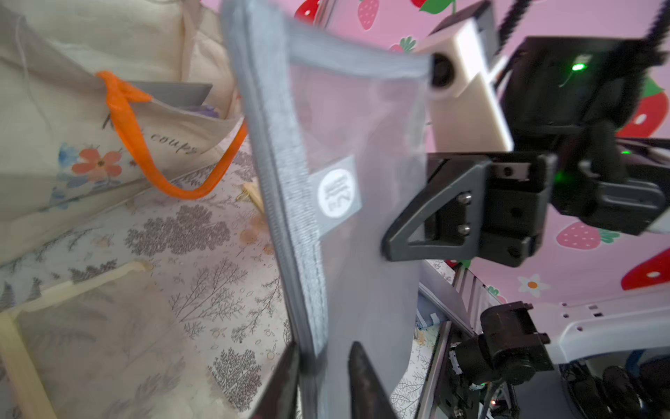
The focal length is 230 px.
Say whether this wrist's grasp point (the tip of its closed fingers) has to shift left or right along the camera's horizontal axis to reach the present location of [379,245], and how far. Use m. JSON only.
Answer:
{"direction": "right", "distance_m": 0.029}

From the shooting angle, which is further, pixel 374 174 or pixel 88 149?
pixel 88 149

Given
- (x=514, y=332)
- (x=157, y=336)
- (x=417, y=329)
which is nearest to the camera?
(x=157, y=336)

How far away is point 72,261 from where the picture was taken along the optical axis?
0.267 m

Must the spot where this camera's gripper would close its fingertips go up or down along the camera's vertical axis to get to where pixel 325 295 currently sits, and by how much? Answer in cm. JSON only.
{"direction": "up", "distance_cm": 2.4}

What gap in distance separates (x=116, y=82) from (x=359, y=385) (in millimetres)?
246

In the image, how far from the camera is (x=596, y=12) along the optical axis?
0.403 m

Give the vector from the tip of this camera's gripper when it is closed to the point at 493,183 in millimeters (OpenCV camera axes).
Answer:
(108, -71, 58)

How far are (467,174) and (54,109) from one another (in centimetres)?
31.4

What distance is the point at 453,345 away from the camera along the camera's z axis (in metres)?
0.439

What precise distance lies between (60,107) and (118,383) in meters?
0.236

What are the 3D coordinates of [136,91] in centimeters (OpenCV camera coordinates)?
(-15.4, -9.5, 18.9)

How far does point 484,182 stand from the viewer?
0.147 metres

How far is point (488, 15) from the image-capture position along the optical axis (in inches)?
5.29

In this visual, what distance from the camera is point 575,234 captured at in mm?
504

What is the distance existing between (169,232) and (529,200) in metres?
0.404

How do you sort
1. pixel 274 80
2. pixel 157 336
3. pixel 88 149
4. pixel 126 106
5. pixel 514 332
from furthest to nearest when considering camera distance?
1. pixel 514 332
2. pixel 157 336
3. pixel 88 149
4. pixel 126 106
5. pixel 274 80

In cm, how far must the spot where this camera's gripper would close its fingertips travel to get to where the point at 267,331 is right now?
25.3

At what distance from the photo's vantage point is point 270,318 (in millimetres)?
328

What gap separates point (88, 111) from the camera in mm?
206

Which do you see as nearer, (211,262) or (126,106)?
(126,106)

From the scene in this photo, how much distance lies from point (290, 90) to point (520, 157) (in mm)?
149

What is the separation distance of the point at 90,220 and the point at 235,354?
0.811 ft

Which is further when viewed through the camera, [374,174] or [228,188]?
[228,188]

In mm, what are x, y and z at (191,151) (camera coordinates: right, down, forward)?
(-171, -78, 294)

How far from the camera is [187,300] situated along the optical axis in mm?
296

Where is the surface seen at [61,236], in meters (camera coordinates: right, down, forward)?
(-0.314, 0.021, 0.277)
